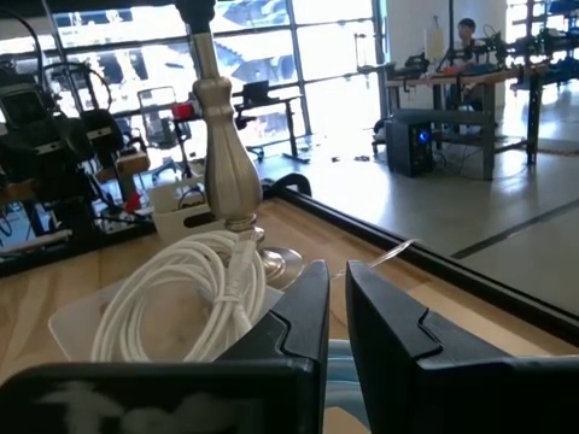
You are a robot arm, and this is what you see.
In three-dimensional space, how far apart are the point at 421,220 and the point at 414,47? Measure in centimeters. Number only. 233.8
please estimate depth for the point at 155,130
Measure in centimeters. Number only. 385.3
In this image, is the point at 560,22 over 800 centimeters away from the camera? no
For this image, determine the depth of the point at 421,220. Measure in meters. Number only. 2.585
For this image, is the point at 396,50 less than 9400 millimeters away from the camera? yes
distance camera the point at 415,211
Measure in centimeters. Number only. 272.5
